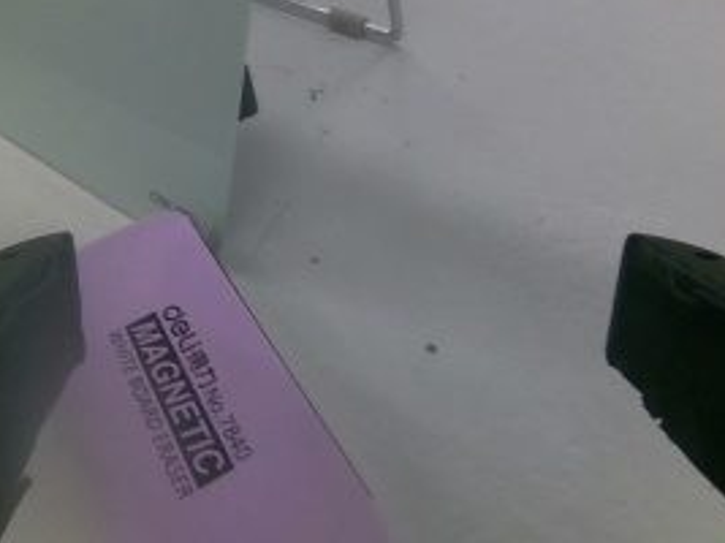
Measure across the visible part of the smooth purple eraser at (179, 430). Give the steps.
True size ≈ 4.9 cm
Opposite edges: (96, 486), (282, 363)
Apparent size = √((282 − 96)² + (486 − 363)²) = 223 px
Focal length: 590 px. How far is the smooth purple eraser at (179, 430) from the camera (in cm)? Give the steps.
Depth = focal length × true size / apparent size = 590 × 4.9 / 223 = 13.0 cm
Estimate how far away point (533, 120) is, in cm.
23.5
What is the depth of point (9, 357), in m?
0.072
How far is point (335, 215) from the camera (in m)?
0.209
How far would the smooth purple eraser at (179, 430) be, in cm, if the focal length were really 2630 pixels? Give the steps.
Depth = focal length × true size / apparent size = 2630 × 4.9 / 223 = 57.8 cm
